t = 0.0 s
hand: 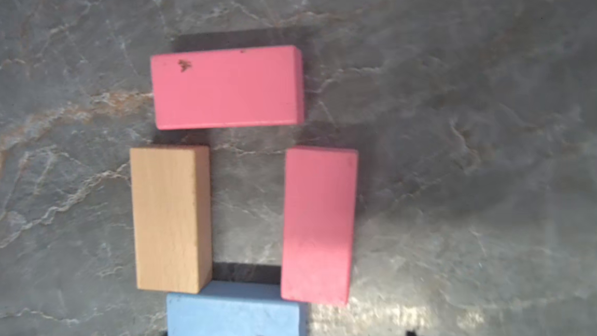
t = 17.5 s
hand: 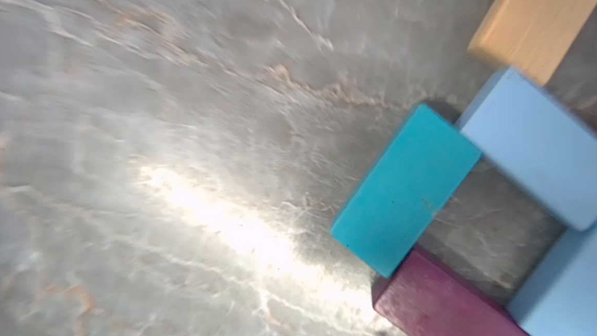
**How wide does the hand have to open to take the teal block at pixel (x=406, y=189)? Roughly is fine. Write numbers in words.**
Three centimetres.

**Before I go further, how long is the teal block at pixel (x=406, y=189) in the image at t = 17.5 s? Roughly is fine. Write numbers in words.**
Six centimetres.

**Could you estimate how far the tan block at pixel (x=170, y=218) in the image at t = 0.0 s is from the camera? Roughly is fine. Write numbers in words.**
Fifteen centimetres.

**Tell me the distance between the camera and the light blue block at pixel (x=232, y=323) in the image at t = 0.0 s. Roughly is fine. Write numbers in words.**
Fifteen centimetres.

